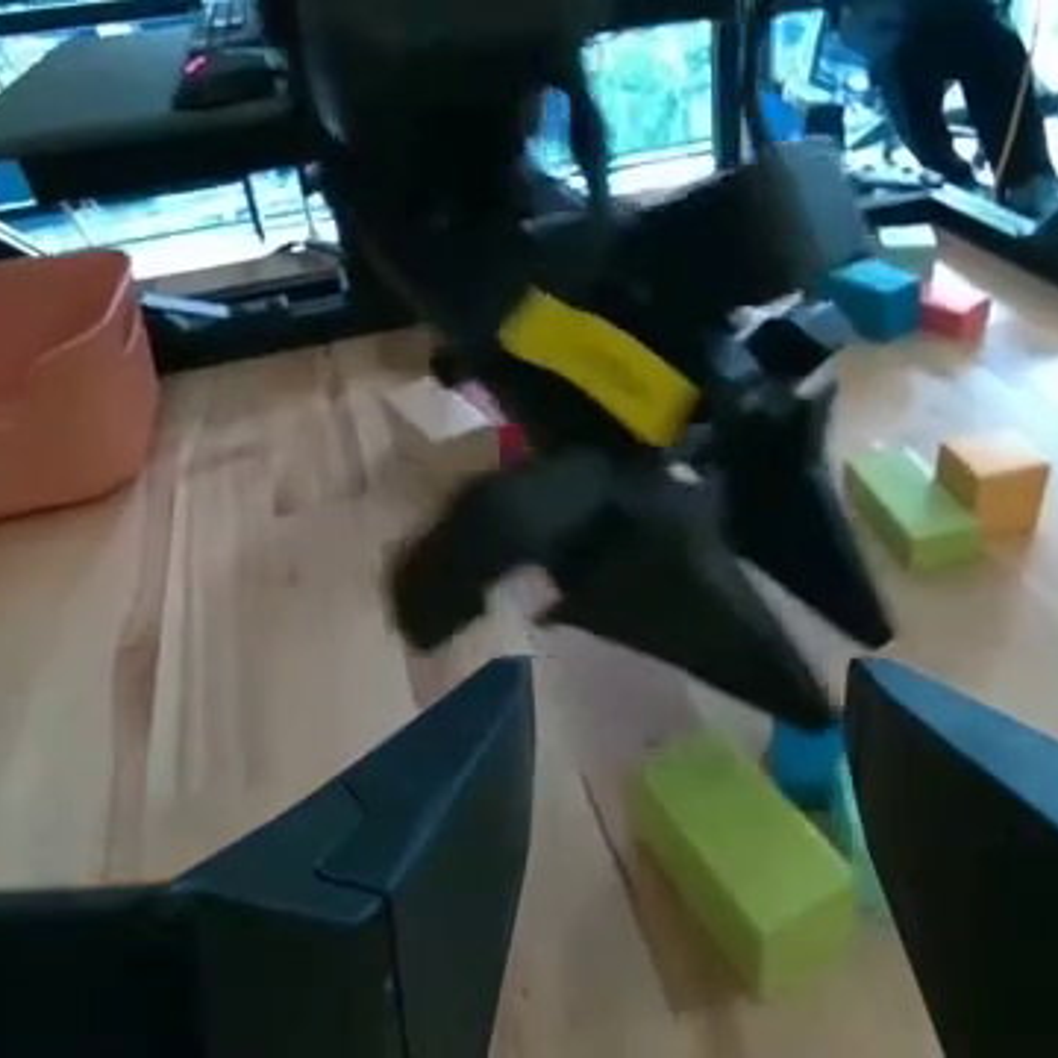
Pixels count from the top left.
Question: A robot ignoring depth compares the image sizes of the cube at <994, 471> and the green block at <759, 877>. Would it overestimate or underestimate the true size of the green block at <759, 877> relative to the cube at <994, 471>?
Answer: Overestimate

Question: If you stood in front of the camera looking at it, would the red block at <956, 307> be on your left?
Answer: Yes

Question: A helper must lay a rope straight from the camera to one object. Which requires the longest rope, the green block at <759, 877> or the red block at <956, 307>?
Answer: The red block

Question: If a laser pointer held at the green block at <759, 877> put its dot on the cube at <994, 471>, in which direction across the image was it shining, left or right?
Answer: Right

Question: Reading the photo as a north-up map, which of the red block at <956, 307> or the green block at <759, 877> would you reach first when walking in from its southern edge?
Answer: The green block

Question: If a waterline drawn on the image rose steadily from its bottom edge, which of the cube at <994, 471> or the green block at <759, 877> would it reach first?
Answer: The green block

